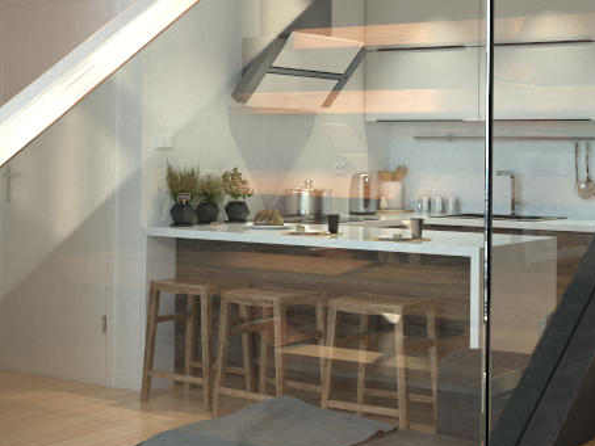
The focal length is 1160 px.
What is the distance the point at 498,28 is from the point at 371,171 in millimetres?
335

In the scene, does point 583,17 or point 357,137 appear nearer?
point 357,137

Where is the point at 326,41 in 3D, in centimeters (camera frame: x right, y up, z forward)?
(3, 18, 113)

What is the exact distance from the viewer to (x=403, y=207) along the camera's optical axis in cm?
125

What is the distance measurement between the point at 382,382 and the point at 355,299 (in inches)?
4.2

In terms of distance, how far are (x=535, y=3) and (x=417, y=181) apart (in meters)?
0.38

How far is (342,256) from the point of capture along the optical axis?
1.16 m

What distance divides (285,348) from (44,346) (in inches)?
11.4

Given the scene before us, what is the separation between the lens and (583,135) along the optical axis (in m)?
1.64

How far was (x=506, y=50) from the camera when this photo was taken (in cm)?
144

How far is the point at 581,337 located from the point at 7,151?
1.02 m

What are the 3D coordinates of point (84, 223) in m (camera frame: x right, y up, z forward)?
(-0.16, 0.00, 0.89)

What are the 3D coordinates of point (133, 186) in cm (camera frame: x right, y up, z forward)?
(-13, 3, 93)

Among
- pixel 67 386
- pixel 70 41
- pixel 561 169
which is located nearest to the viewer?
pixel 67 386

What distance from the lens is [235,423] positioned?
1.04m

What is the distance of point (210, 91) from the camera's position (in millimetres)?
995

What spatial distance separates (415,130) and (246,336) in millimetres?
343

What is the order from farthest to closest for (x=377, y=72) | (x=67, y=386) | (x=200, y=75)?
(x=377, y=72), (x=200, y=75), (x=67, y=386)

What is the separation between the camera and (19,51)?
665 centimetres

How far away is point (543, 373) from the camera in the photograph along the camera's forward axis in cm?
156

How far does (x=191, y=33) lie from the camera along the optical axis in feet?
3.19

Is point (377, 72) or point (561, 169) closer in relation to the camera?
point (377, 72)
